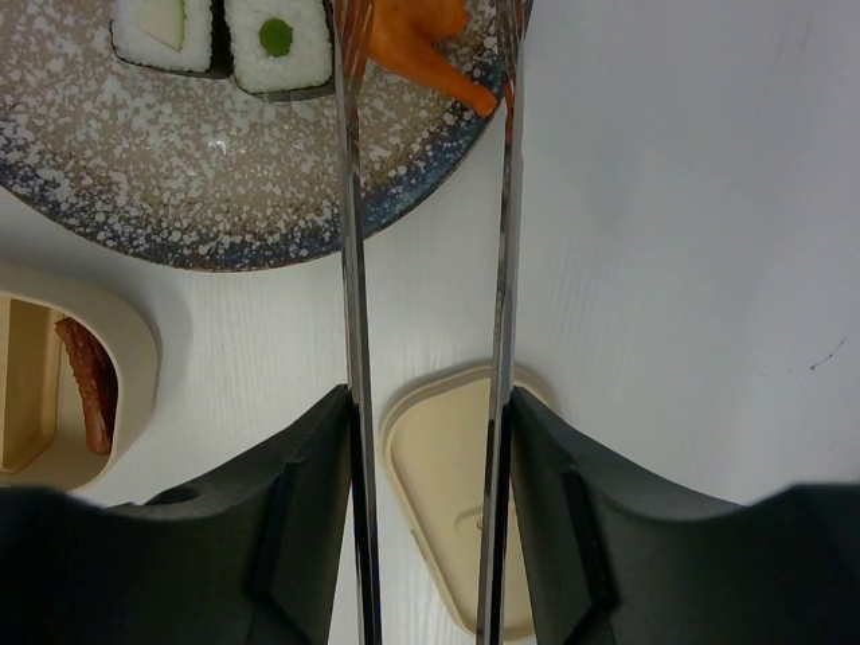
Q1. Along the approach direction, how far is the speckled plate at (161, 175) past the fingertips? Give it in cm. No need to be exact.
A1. About 13 centimetres along the axis.

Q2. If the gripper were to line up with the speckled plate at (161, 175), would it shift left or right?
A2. Left, no doubt.

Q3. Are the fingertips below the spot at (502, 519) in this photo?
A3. No.

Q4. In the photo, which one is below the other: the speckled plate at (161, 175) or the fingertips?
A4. In the photo, the fingertips are below the speckled plate at (161, 175).

